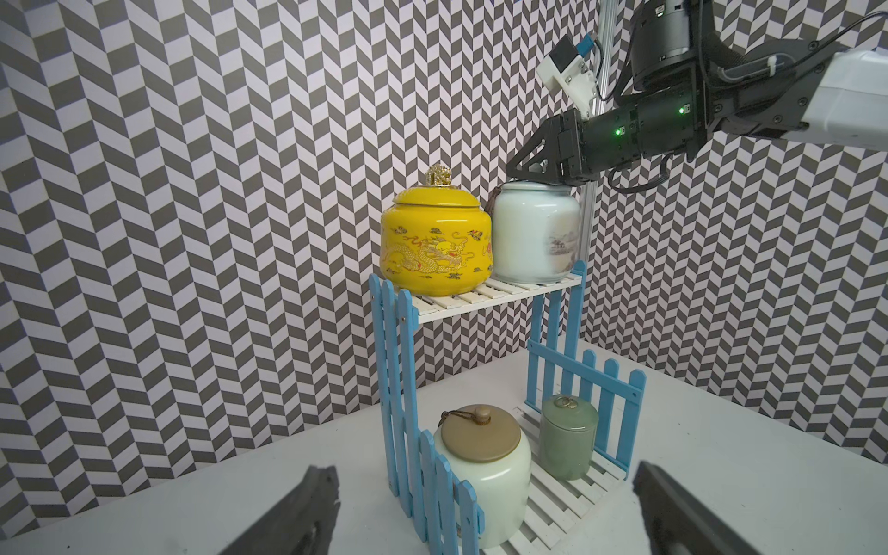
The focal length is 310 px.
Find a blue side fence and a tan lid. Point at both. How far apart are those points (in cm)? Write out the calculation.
Blue side fence: at (430, 492), depth ≈ 33.2 cm
Tan lid: at (479, 430), depth ≈ 38.6 cm
Difference across the image ≈ 6.8 cm
Depth difference = 38.6 - 33.2 = 5.4 cm
Distance = √(difference across the image² + depth difference²) = √(6.8² + 5.4²) = 8.7 cm
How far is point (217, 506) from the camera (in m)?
0.423
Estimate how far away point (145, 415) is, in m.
0.444
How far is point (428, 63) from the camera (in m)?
0.565
